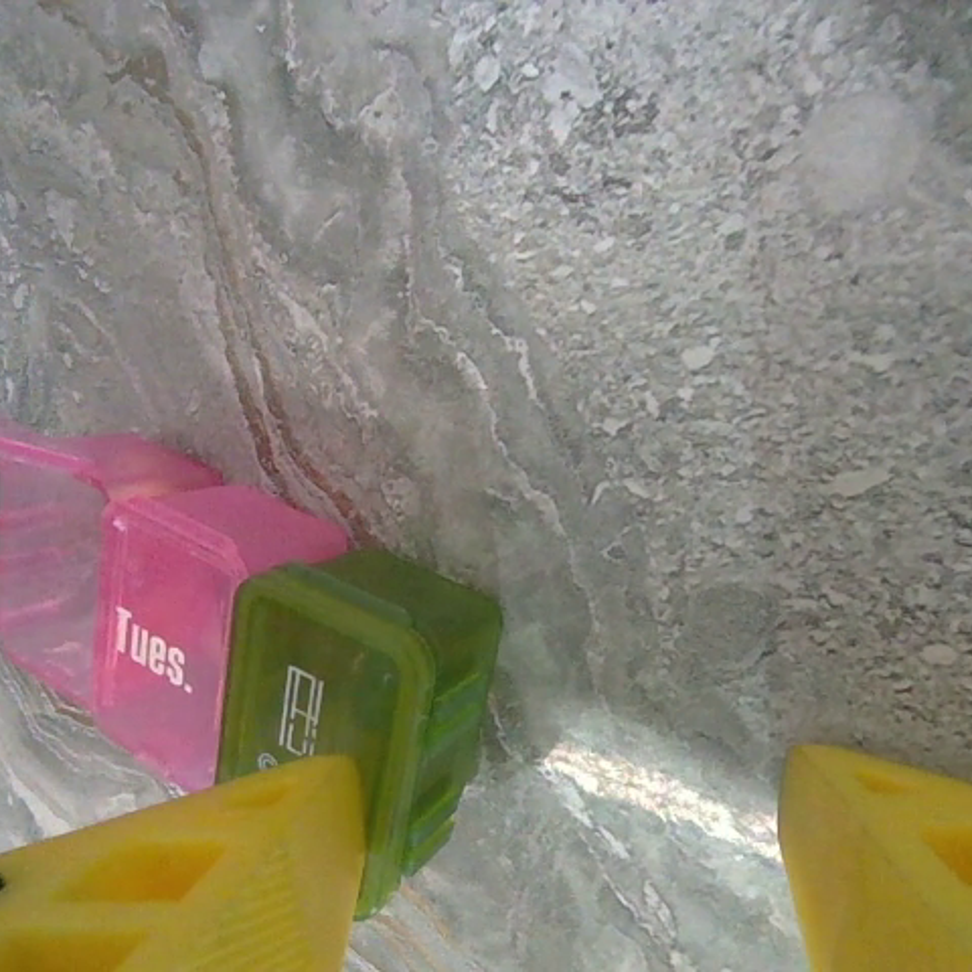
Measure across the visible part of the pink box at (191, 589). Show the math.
True span ≈ 4.3 cm
Edge pixels: (107, 734), (251, 488)
Apparent span = √((251 - 107)² + (734 - 488)²) = 285 px
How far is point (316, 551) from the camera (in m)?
0.11
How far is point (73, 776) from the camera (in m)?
0.17
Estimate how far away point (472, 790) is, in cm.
11.8
